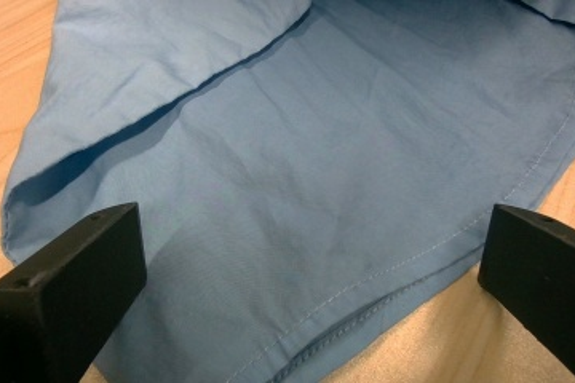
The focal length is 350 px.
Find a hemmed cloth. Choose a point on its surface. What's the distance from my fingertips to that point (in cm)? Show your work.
Where the fingertips would meet: pixel (310, 214), depth ≈ 11.4 cm
Hemmed cloth: pixel (302, 160), depth ≈ 11.1 cm
Ahead = object depth − fingertip depth = 11.1 − 11.4 = -0.3 cm
Right of the fingertips ≈ -0.3 cm
Down from the fingertips ≈ -1.7 cm
Distance = √(ahead² + right² + down²) = √((-0.3)² + (-0.3)² + (-1.7)²) = 1.8 cm
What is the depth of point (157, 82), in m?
0.12
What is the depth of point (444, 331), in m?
0.09
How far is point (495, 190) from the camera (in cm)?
10.6
